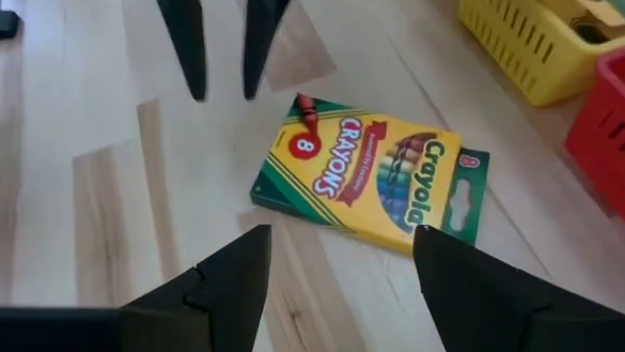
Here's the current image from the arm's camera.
Relative to the point at (563, 52), the point at (162, 44) is further back by 7.3 cm.
The distance between the lens and the point at (550, 126) is 19.2 cm.
In camera coordinates, the point at (207, 117) has a depth of 21.3 cm.
The point at (538, 231) is at a depth of 16.6 cm.
The camera sees the point at (315, 217) at a depth of 17.3 cm.
The point at (51, 64) has a depth from the camera of 24.6 cm.
